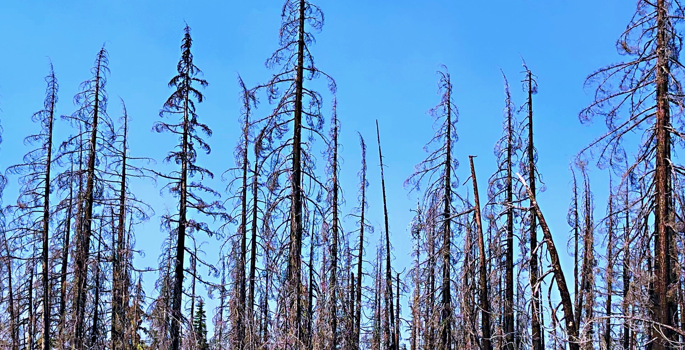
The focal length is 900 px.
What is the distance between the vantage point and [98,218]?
23.1 meters

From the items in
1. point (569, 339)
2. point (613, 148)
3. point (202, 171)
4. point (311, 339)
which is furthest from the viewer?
point (202, 171)

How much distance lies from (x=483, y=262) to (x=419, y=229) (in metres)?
8.65

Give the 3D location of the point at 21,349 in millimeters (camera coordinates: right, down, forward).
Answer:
(-9520, 5198, 26502)

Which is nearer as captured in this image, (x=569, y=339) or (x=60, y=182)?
(x=569, y=339)

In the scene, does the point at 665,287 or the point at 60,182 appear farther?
the point at 60,182

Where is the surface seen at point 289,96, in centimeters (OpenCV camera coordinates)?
(-112, -164, 1902)

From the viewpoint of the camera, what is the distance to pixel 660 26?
1328cm

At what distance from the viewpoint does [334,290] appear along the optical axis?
59.2 feet

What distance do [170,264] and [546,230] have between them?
11.5 m

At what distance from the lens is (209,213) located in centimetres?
2136

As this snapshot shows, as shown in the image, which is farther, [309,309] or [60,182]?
[60,182]

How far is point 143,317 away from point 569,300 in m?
12.2

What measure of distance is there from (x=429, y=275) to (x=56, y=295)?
35.5 ft

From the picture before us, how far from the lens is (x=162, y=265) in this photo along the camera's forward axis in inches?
836

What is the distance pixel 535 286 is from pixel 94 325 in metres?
14.8

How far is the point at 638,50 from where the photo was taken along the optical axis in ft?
44.2

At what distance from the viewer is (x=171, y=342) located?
763 inches

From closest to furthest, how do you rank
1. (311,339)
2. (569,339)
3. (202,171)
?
(569,339) < (311,339) < (202,171)

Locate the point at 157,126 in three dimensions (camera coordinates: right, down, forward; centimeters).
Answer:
(-447, -117, 2178)

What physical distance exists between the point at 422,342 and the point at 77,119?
1279cm

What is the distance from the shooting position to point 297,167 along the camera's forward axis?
736 inches

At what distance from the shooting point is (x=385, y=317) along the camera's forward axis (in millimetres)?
37560
